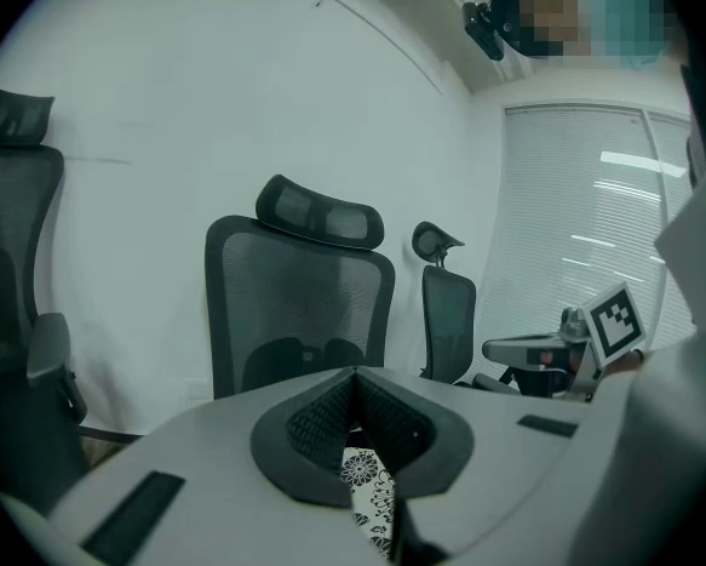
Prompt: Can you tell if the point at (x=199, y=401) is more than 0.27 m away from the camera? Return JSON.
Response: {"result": true}

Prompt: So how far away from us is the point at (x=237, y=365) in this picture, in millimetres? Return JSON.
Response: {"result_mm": 310}

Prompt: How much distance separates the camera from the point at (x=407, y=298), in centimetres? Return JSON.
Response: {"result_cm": 99.9}

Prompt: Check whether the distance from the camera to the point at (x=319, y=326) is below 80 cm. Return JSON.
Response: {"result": true}

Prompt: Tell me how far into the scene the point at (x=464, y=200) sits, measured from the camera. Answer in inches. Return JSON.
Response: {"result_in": 42.9}

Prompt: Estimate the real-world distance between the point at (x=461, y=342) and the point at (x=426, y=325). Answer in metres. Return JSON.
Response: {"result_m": 0.308}

